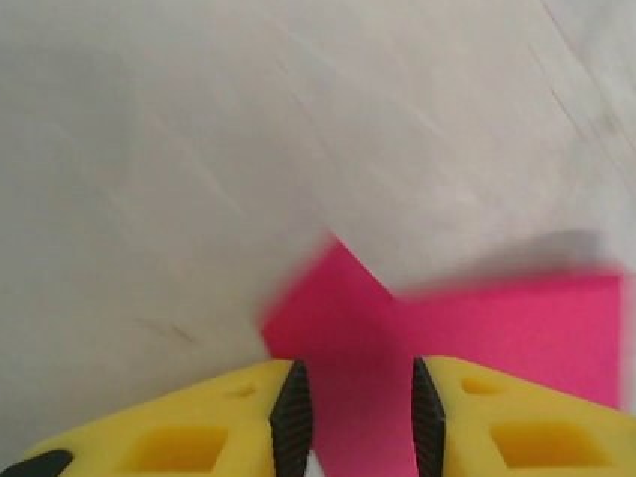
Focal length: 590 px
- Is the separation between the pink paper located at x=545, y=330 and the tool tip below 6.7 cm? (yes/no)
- Yes
